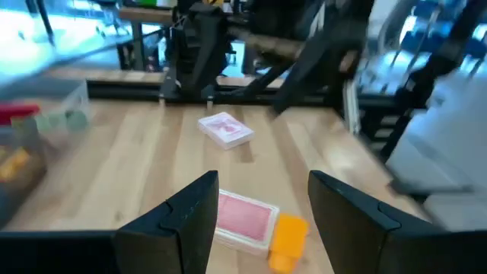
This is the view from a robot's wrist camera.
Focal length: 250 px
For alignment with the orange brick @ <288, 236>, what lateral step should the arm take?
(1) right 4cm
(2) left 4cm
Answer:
1
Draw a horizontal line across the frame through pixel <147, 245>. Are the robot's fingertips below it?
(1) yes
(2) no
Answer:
2
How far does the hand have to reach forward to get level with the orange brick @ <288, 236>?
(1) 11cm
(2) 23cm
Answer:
1
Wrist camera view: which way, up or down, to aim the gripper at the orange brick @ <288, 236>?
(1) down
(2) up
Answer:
1
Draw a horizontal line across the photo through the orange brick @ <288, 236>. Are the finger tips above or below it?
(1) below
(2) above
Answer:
2
